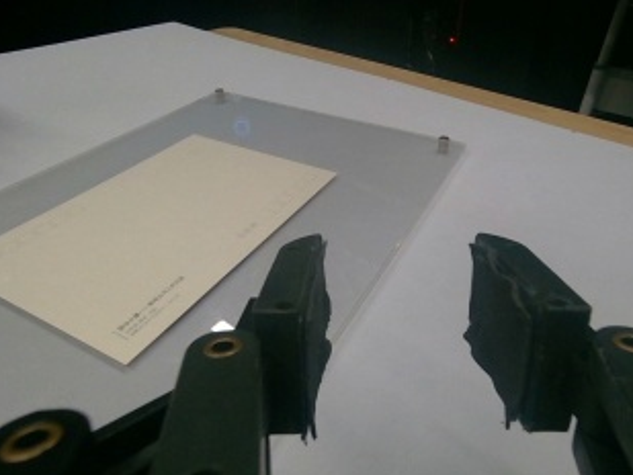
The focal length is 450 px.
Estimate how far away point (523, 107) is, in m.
0.488
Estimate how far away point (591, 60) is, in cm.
152.9
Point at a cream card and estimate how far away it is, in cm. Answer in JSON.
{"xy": [105, 267], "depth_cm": 23.3}
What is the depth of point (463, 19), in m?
1.847
